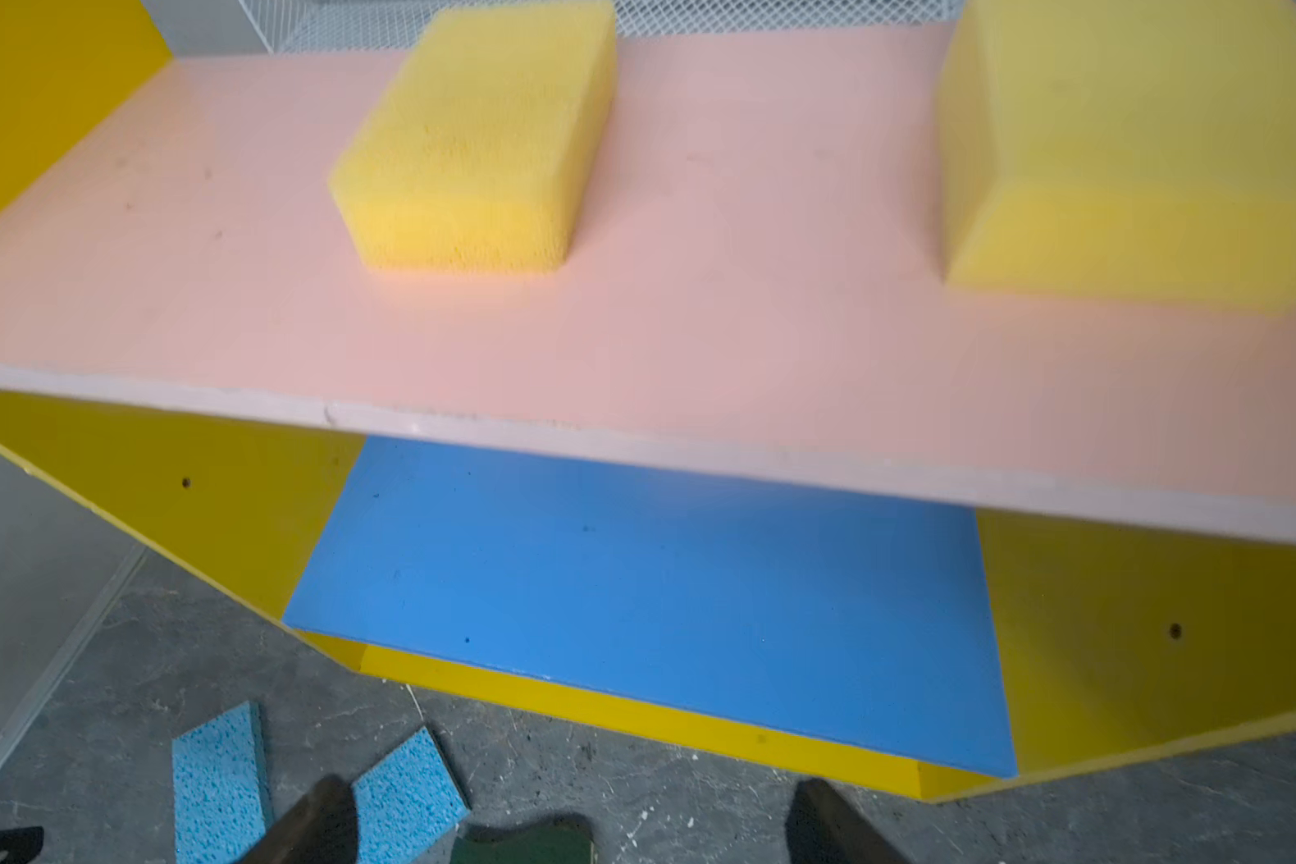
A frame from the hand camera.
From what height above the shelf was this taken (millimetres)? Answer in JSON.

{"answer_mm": 109}

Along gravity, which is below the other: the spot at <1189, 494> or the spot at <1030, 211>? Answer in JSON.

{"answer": "spot at <1189, 494>"}

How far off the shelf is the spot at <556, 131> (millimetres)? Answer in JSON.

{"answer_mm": 25}

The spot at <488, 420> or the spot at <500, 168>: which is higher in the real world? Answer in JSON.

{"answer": "spot at <500, 168>"}

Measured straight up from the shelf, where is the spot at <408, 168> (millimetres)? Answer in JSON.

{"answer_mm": 26}

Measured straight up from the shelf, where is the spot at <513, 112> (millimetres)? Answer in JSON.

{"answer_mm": 26}

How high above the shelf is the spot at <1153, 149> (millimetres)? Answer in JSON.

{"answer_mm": 29}

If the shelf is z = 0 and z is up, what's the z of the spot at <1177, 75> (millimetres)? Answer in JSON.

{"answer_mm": 30}

